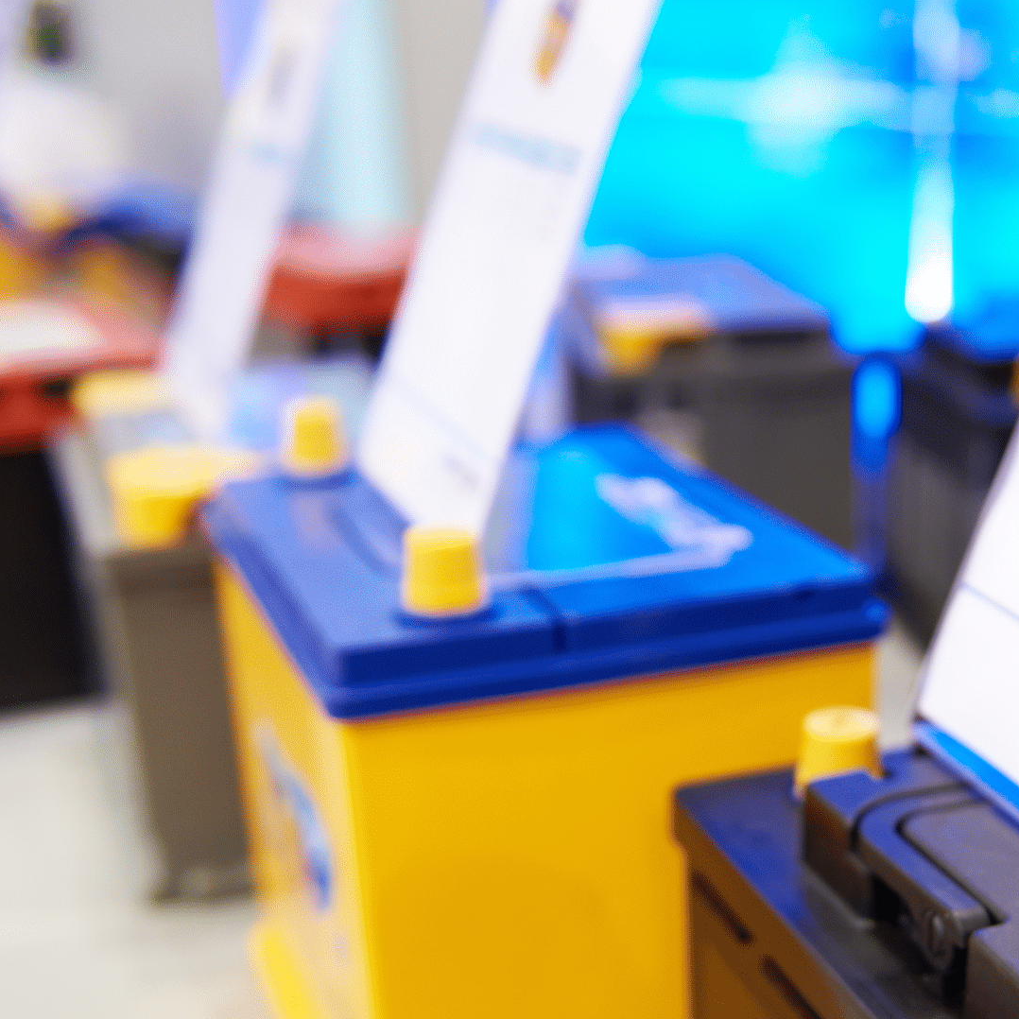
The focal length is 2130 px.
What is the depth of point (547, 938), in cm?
57.9
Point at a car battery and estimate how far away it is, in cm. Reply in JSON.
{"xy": [509, 800], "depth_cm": 56.0}
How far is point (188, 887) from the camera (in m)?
0.78
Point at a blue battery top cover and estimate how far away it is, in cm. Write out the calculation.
Position in the image: (548, 572)
Edge pixels: (249, 587), (868, 572)
Size in the image = √((868 - 249)² + (587 - 572)²) = 619 px
Actual size ≈ 16.6 cm
Depth = focal length × actual size / size in the image = 2130 × 16.6 / 619 = 57.1 cm
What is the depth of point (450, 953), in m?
0.57
